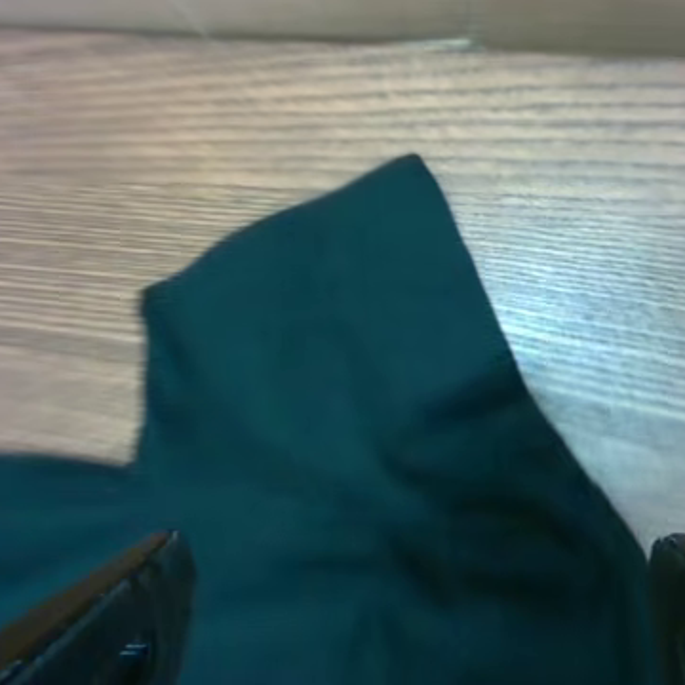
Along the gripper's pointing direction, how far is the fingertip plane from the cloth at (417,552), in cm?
12.9 centimeters
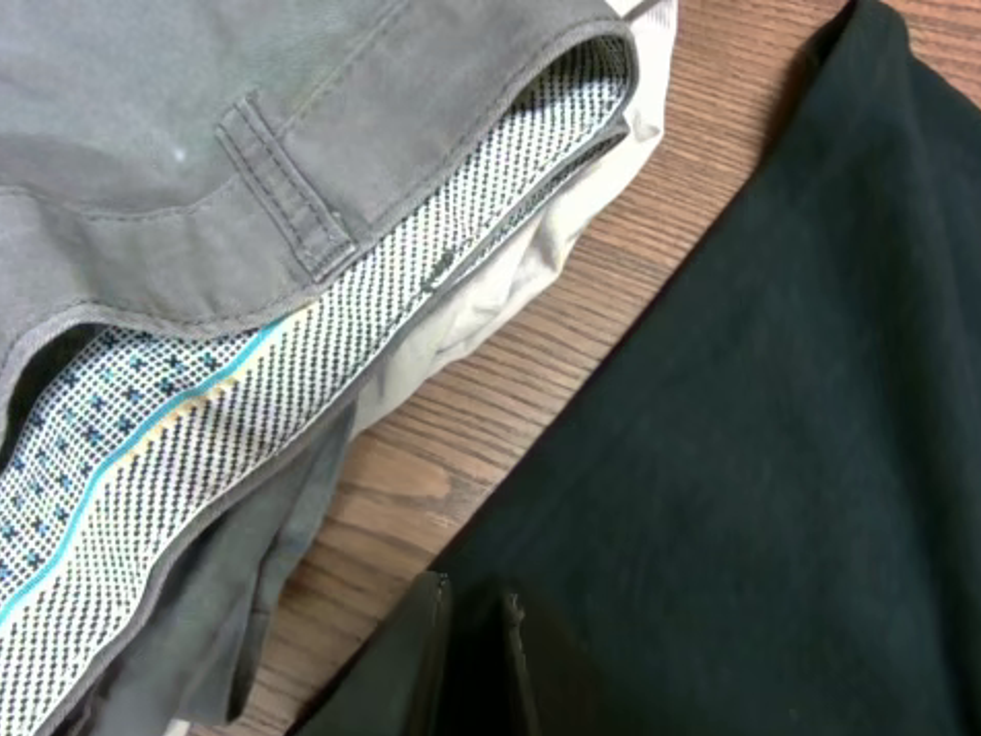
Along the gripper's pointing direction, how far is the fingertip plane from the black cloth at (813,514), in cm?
9.4 centimeters
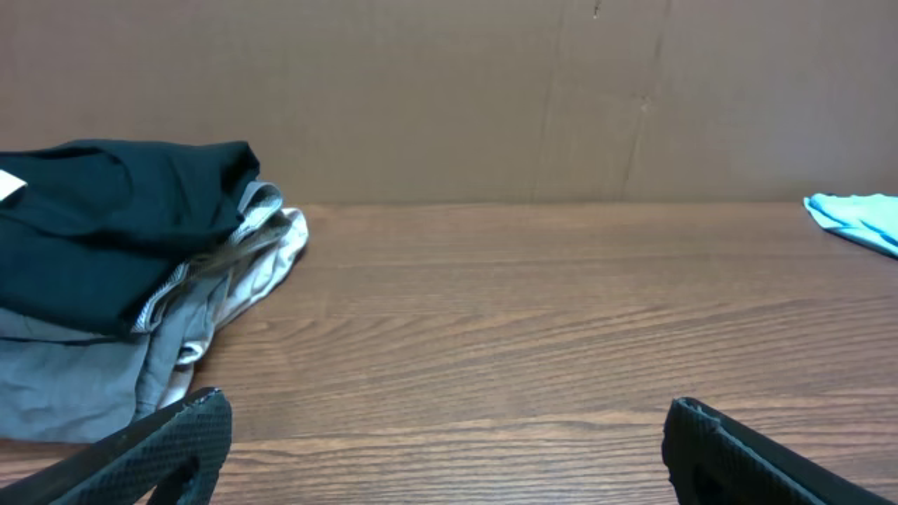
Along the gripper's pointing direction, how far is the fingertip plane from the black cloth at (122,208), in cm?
19.4 centimeters
